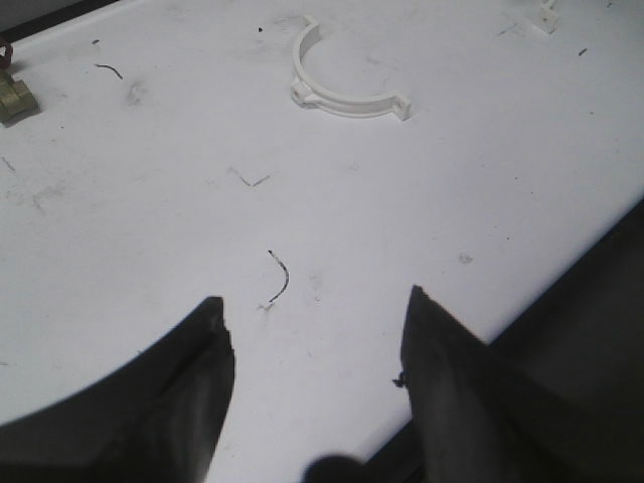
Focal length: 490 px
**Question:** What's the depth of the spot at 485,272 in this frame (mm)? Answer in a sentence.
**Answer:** Measured from the camera, the spot at 485,272 is 374 millimeters away.

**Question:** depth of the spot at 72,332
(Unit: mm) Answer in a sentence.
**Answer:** In this image, the depth of the spot at 72,332 is roughly 336 millimeters.

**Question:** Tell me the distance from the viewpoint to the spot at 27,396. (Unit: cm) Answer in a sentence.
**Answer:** The camera sees the spot at 27,396 at a depth of 31.3 centimeters.

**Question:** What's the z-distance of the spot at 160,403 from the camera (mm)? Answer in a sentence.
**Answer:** The estimated depth of the spot at 160,403 from the camera is 75 millimeters.

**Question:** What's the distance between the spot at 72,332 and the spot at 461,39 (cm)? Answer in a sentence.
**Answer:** Going straight from the spot at 72,332 to the spot at 461,39 covers 44.8 centimeters.

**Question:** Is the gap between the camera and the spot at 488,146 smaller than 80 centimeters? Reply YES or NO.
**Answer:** YES

